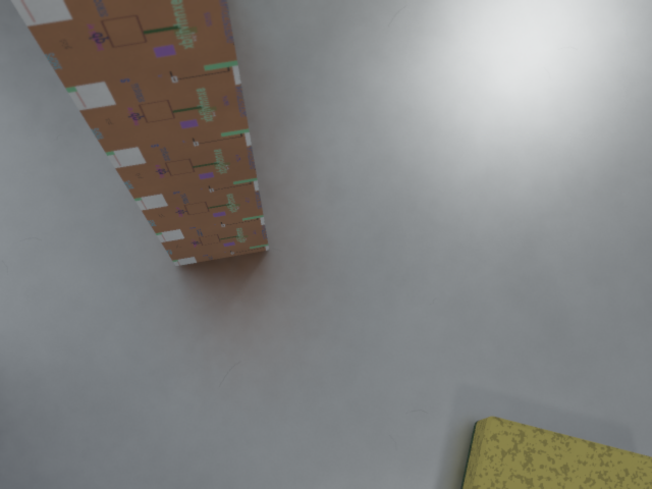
In this picture, how far from the camera is the spot at pixel (274,215)?
a) 0.524 m b) 0.984 m
Answer: a) 0.524 m
Next, the distance between the spot at pixel (104,64) and the spot at pixel (297,211).
a) 0.260 m b) 1.027 m c) 0.131 m d) 0.517 m
Answer: a) 0.260 m
Distance of the spot at pixel (381,153) from the lens?
a) 0.254 m b) 0.534 m
Answer: b) 0.534 m
Find the distance between the spot at pixel (104,64) and the camera.
a) 0.166 m b) 0.719 m c) 0.441 m d) 0.271 m
Answer: d) 0.271 m
